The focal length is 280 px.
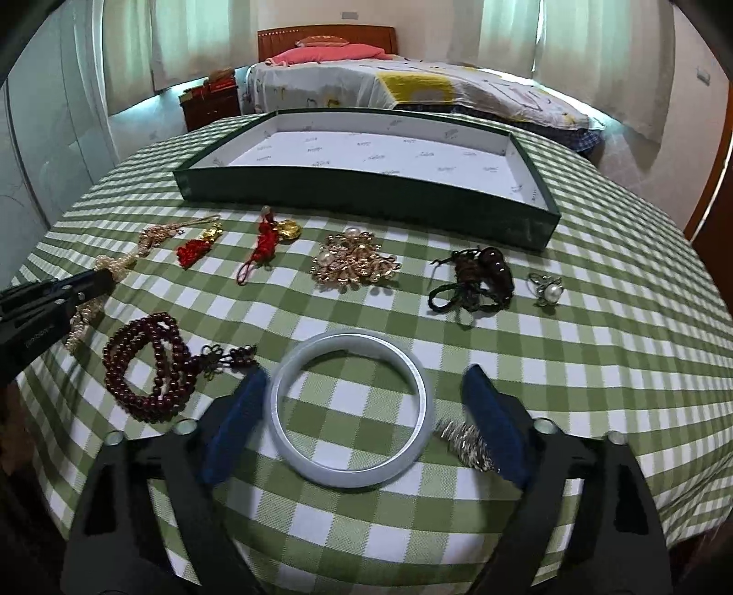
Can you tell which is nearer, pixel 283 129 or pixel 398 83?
pixel 283 129

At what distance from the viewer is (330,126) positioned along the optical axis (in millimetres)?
340

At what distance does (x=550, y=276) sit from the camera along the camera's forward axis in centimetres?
16.6

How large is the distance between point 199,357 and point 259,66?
7.992 feet

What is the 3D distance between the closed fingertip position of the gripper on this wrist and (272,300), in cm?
6.6

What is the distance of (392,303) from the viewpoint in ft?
0.493

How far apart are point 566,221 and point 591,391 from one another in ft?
0.582

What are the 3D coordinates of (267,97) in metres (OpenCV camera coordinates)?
(-0.587, -1.165, 1.291)

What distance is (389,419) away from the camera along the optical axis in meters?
0.110

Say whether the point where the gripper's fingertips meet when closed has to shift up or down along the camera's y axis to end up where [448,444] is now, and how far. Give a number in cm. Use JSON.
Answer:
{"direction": "down", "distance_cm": 2.5}

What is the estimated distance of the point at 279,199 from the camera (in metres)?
0.208

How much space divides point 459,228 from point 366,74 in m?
0.596

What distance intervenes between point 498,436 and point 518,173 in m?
0.272

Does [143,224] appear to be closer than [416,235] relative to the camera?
No

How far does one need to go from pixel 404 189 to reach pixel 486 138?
0.221 m

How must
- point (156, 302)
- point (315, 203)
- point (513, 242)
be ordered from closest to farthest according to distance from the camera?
1. point (156, 302)
2. point (513, 242)
3. point (315, 203)

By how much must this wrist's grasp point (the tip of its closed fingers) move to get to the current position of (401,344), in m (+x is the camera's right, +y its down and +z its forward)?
(0.015, -0.013, 0.004)

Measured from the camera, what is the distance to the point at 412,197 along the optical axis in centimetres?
17.8

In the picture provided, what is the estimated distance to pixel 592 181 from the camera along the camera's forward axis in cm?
30.7

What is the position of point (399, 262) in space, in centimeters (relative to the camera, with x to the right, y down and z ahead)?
(2.0, -2.0, 17.1)

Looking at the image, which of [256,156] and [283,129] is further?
[283,129]

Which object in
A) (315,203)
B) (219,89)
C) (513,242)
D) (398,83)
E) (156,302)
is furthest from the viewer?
(219,89)

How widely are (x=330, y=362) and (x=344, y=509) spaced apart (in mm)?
67

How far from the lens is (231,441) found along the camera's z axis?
7.2 cm

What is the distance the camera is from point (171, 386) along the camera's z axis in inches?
4.12

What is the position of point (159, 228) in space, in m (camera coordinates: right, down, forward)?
(-0.185, -0.060, 0.198)

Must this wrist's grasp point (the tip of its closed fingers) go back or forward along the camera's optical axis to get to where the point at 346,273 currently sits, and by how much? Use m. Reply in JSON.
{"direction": "forward", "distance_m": 0.027}
